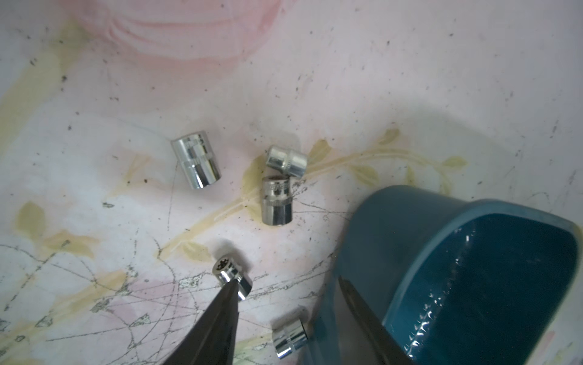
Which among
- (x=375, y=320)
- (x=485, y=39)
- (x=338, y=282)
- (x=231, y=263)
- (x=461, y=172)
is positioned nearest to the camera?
(x=375, y=320)

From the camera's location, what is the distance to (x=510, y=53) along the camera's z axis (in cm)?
16.3

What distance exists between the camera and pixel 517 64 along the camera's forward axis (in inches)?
6.59

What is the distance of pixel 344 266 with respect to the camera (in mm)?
144

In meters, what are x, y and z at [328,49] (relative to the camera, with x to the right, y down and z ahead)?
(0.024, -0.072, 0.123)

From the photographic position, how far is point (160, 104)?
0.352 ft

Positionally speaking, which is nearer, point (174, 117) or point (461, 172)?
point (174, 117)

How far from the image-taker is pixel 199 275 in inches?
5.44

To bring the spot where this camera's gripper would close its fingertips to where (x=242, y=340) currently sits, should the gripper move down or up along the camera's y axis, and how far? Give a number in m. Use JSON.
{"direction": "down", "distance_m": 0.070}

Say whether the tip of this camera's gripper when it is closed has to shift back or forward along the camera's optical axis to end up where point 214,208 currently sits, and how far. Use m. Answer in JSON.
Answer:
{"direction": "forward", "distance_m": 0.034}

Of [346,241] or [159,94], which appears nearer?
[159,94]

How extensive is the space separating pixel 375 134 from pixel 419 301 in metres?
0.174

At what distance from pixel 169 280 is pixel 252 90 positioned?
0.124 m

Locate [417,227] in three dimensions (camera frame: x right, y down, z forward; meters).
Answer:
(0.067, 0.024, 0.105)

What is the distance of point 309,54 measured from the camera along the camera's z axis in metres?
0.121

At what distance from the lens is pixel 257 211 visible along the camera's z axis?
13.8cm

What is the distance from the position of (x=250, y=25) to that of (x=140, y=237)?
5.08 inches

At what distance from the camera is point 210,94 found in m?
0.112

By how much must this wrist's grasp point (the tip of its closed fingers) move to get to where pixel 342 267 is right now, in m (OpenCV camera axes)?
(0.039, 0.010, 0.051)

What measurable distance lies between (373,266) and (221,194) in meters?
0.098

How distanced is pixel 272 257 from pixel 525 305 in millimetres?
204

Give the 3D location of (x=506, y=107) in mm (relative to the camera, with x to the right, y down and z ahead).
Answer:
(190, -57, 177)

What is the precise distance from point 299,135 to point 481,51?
0.155m

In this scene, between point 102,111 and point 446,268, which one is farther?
point 446,268

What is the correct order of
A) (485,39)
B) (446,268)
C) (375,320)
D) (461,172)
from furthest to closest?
(446,268), (461,172), (485,39), (375,320)

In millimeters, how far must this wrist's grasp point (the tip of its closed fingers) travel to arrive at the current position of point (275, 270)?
61

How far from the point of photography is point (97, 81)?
9.8cm
